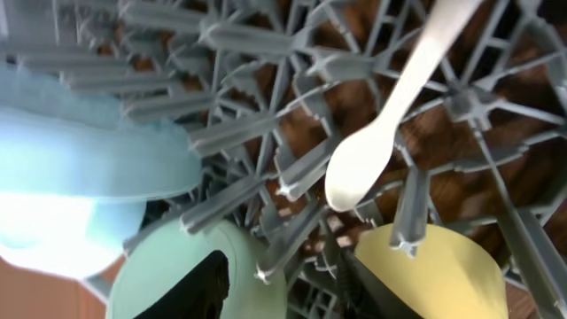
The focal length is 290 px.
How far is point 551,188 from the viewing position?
152 mm

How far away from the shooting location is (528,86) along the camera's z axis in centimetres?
14.4

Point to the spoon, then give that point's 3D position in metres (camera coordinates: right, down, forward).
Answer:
(389,133), at (0.057, -0.013, 0.152)

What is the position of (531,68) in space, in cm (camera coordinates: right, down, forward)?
(12.5, -4.5, 14.2)

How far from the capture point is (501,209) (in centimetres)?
16.3

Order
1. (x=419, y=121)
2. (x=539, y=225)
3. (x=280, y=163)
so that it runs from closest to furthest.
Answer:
(x=539, y=225) → (x=419, y=121) → (x=280, y=163)

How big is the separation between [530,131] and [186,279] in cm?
17.8

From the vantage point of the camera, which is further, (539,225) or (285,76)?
(285,76)

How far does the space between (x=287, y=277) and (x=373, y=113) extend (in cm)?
13.8

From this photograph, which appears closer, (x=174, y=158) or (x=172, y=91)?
(x=174, y=158)

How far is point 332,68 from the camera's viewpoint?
10.7cm

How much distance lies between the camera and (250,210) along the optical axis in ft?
0.79

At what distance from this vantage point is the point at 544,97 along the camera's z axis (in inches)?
5.62

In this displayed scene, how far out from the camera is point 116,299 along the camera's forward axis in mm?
174

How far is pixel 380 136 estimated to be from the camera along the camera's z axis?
0.499 ft

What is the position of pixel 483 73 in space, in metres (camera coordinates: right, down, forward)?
(0.106, -0.044, 0.149)

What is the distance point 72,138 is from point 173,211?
19.1 centimetres

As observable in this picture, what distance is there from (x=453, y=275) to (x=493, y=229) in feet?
0.24
